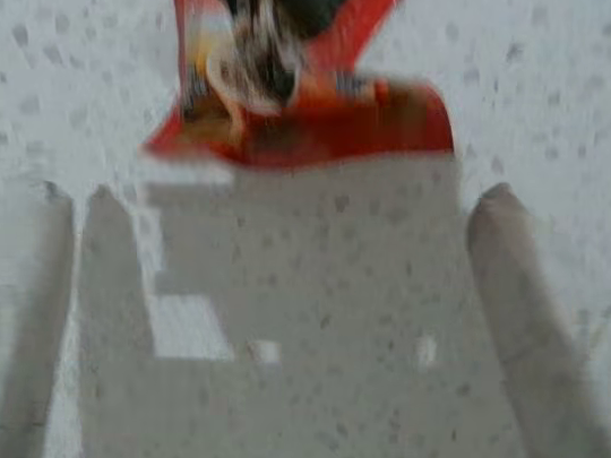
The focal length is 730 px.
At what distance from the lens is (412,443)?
17.4 centimetres

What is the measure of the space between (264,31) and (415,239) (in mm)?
53

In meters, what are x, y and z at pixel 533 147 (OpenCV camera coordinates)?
(0.044, -0.016, 0.150)

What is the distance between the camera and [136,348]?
0.165 m

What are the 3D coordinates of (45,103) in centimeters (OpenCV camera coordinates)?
(-5.3, -2.6, 14.5)

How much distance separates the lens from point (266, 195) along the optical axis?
153 mm

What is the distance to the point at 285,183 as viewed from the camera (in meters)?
0.152

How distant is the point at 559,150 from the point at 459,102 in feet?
0.073

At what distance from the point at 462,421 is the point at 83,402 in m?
0.089

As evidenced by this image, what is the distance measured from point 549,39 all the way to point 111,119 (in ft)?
0.280

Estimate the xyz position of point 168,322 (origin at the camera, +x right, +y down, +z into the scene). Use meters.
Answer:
(-0.032, 0.021, 0.163)

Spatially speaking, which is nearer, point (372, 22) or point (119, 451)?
point (372, 22)

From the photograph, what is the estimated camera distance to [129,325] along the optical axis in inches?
6.41

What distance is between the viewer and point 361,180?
0.152 metres

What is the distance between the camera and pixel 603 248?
158 millimetres

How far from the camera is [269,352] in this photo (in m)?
0.165

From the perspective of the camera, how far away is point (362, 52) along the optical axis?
0.143m

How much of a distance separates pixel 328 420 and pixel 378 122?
0.070 metres

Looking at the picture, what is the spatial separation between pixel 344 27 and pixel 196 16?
28 mm
